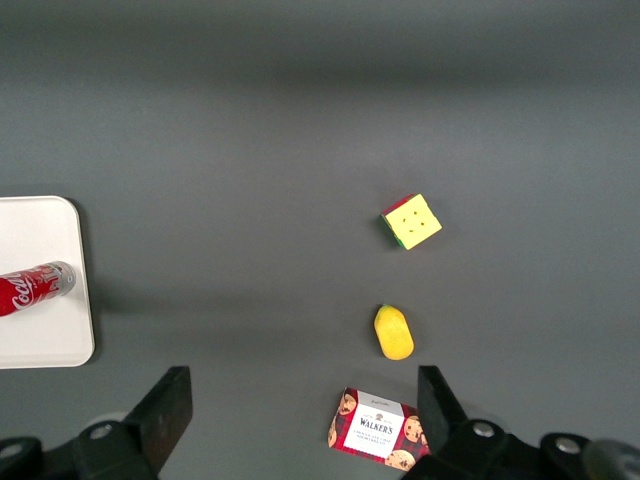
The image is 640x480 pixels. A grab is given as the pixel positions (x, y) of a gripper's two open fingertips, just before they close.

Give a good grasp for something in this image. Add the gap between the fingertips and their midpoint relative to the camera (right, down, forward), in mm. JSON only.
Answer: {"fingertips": [[385, 235], [431, 205]], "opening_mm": 78, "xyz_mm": [120, -28, 554]}

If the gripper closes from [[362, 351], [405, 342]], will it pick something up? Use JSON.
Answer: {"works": false, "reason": "finger_hits_object"}

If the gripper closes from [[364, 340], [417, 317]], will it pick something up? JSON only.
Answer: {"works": true}

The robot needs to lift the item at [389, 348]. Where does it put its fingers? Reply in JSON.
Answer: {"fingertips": [[370, 336], [412, 324]]}

